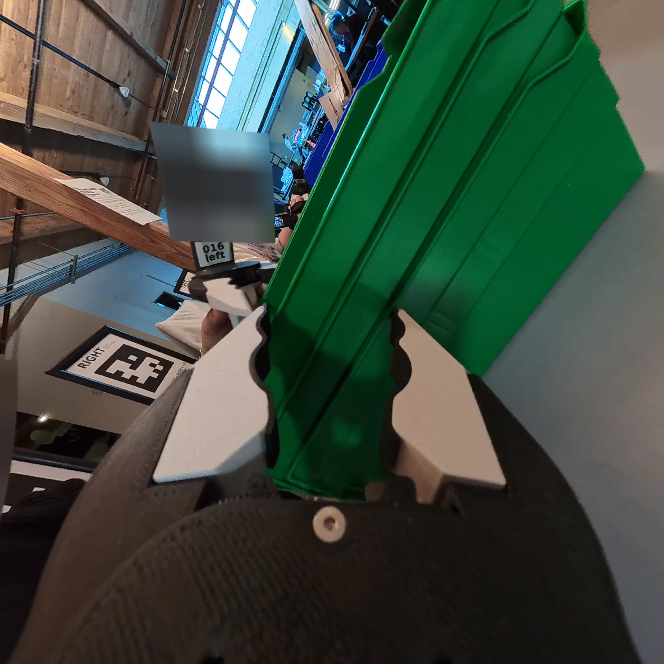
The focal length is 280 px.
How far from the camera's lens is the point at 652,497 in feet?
0.37

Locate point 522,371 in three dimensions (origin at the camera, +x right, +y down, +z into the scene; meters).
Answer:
(0.123, 0.025, 0.179)

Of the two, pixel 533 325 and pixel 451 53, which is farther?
pixel 533 325

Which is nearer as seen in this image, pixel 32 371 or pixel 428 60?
pixel 428 60

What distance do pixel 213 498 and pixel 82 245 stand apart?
5.82 meters

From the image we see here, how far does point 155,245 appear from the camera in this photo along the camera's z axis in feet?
5.42

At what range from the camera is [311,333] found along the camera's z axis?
14.7cm

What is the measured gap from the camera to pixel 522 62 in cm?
12.0

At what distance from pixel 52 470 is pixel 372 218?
2.841 feet

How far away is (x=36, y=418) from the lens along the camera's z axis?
430.7 centimetres

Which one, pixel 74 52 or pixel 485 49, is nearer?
pixel 485 49

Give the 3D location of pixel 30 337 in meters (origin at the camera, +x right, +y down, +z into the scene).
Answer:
(-3.805, 0.068, 3.521)

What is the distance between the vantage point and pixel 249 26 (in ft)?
16.00

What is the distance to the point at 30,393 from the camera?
383.1 cm

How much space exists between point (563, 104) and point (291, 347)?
0.17 meters

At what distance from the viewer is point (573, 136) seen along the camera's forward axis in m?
0.14
